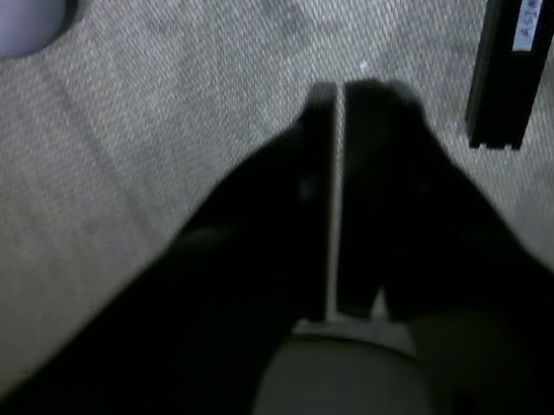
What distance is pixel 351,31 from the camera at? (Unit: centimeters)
58.5 cm
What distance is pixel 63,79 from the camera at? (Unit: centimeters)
69.6 cm
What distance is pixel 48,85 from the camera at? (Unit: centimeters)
70.4 cm
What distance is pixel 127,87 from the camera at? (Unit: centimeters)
68.6 cm
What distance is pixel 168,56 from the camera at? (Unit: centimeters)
64.8 cm
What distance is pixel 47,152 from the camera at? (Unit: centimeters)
77.7 cm
